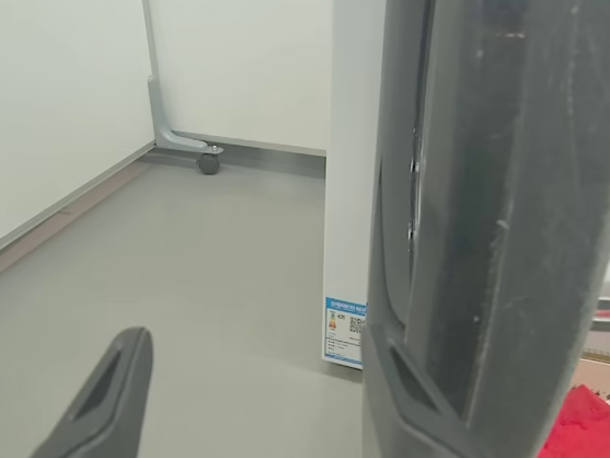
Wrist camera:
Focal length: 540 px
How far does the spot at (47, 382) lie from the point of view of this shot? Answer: The depth of the spot at (47, 382) is 64.3 centimeters.
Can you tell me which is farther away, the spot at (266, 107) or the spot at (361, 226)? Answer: Between the spot at (266, 107) and the spot at (361, 226), the one lying at greater depth is the spot at (266, 107).
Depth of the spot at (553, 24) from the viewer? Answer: The distance from the camera to the spot at (553, 24) is 10.7 centimeters.
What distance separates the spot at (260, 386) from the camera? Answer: Along the camera's viewing axis, the spot at (260, 386) is 70.1 centimeters out.
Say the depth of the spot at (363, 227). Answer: Relative to the camera, the spot at (363, 227) sits at a depth of 66.6 centimeters.
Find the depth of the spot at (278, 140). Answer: As far as I can tell, the spot at (278, 140) is 140.3 centimeters from the camera.
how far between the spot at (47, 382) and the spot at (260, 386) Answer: The estimated distance from the spot at (260, 386) to the spot at (47, 382) is 27.9 centimeters.
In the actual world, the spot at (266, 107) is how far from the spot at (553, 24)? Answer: The segment joining the spot at (266, 107) and the spot at (553, 24) has a length of 130.4 centimeters.
